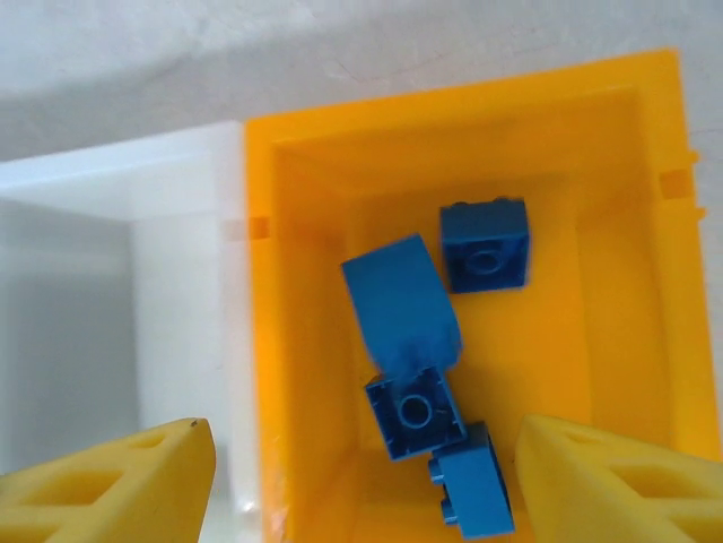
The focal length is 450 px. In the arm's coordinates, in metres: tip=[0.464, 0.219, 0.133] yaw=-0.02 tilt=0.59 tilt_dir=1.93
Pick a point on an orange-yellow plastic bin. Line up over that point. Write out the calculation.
Orange-yellow plastic bin: pixel (601, 345)
Spot straight below the gripper: (412, 380)
Gap right in the image ≈ 0.069 m
Gap up in the image ≈ 0.013 m
Image right, in the arm's axes = (cos(yaw), sin(yaw)) = (cos(-0.02), sin(-0.02)) = (1.000, -0.020)
Image up, in the arm's axes = (-sin(yaw), cos(yaw)) = (0.020, 1.000)
Move = gap right · image right + gap up · image up = 0.069 · (1.000, -0.020) + 0.013 · (0.020, 1.000) = (0.069, 0.012) m
Goal = tip + move = (0.464, 0.219) + (0.069, 0.012) = (0.533, 0.231) m
Distance to move = √(0.069² + 0.012²) = 0.070 m
Already lined up (within 0.02 m)? 0.070 ≥ 0.02, so no
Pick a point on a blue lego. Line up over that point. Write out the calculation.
Blue lego: pixel (486, 236)
Spot straight below the gripper: (412, 380)
Gap right in the image ≈ 0.029 m
Gap up in the image ≈ 0.053 m
Image right, in the arm's axes = (cos(yaw), sin(yaw)) = (cos(-0.02), sin(-0.02)) = (1.000, -0.020)
Image up, in the arm's axes = (-sin(yaw), cos(yaw)) = (0.020, 1.000)
Move = gap right · image right + gap up · image up = 0.029 · (1.000, -0.020) + 0.053 · (0.020, 1.000) = (0.030, 0.052) m
Goal = tip + move = (0.464, 0.219) + (0.030, 0.052) = (0.494, 0.271) m
Distance to move = √(0.030² + 0.052²) = 0.060 m
Already lined up (within 0.02 m)? 0.060 ≥ 0.02, so no
